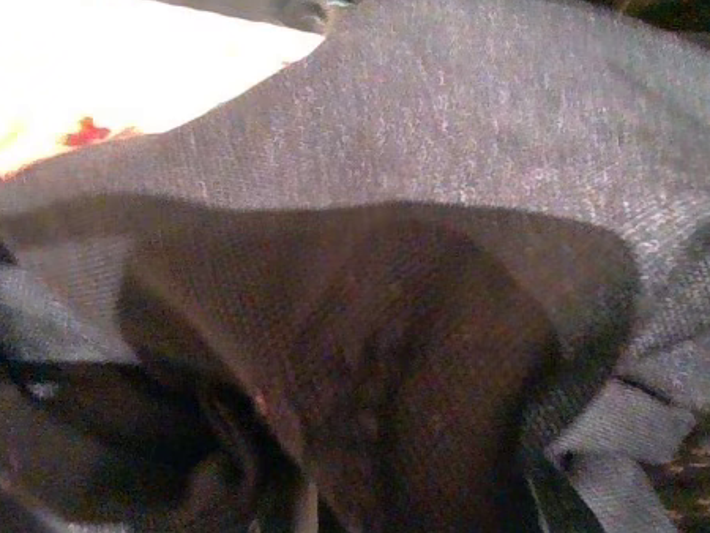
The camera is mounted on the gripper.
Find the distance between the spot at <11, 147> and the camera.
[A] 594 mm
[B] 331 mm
[B]
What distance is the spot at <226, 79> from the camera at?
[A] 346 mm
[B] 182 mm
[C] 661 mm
[A]
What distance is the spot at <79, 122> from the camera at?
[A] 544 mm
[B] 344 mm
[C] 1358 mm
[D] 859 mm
[B]
